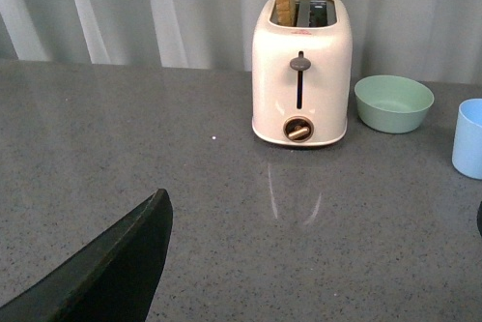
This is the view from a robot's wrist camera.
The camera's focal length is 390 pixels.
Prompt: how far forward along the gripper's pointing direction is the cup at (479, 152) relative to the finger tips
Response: About 31.0 centimetres along the axis.

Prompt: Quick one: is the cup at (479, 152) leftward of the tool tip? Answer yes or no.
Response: no

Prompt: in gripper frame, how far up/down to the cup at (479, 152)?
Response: The gripper should go 19.3 centimetres down.

